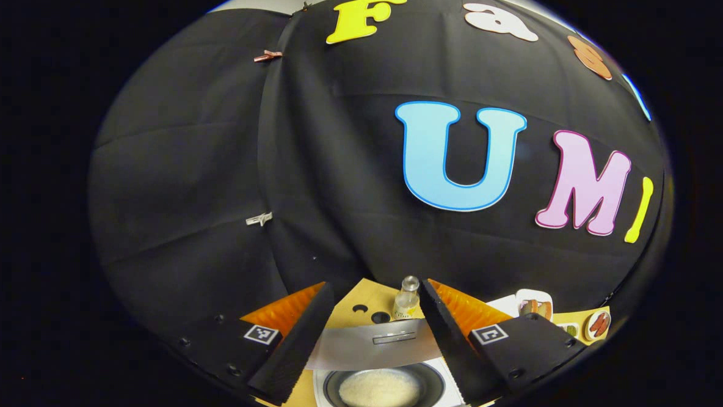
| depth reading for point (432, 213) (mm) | 481 |
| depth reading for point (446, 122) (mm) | 397 |
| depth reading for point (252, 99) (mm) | 524 |
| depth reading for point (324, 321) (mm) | 117 |
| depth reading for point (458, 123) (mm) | 385 |
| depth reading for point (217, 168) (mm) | 508 |
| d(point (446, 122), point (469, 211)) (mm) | 253 |
